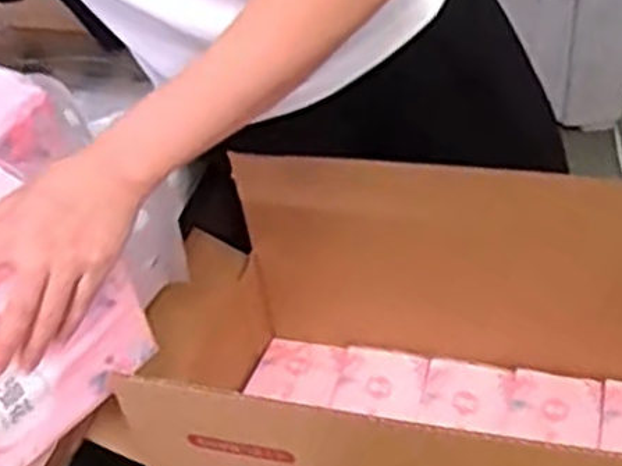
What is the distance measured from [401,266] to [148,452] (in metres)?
0.297

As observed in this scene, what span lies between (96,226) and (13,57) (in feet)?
2.088

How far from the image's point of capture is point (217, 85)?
61.7 cm

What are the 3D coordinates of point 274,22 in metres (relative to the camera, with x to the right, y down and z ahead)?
(-0.023, -0.137, 0.613)

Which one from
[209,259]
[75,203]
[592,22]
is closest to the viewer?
[75,203]

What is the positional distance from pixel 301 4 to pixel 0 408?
0.333 metres

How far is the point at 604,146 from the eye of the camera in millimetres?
2111

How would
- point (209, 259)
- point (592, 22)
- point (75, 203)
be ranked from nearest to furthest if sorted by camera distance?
point (75, 203) → point (209, 259) → point (592, 22)

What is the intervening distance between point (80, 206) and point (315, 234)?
307 millimetres

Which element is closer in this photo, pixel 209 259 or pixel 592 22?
pixel 209 259

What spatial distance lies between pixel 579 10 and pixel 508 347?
1.206 m

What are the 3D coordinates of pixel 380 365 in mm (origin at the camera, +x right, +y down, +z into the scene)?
(72, 136, 954)

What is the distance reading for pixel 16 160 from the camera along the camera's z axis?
77.2 cm

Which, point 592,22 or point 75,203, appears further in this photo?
point 592,22

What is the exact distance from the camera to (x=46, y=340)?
2.039 feet

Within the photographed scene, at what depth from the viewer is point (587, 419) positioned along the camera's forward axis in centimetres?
86.9

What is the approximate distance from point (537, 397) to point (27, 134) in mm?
530

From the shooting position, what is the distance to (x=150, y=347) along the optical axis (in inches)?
27.97

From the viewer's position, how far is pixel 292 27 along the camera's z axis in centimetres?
61.4

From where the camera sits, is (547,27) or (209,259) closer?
(209,259)

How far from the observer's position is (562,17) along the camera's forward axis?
6.324ft

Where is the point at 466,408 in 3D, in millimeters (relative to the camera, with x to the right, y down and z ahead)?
(151, 170, 893)

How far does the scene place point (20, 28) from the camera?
1.149 meters
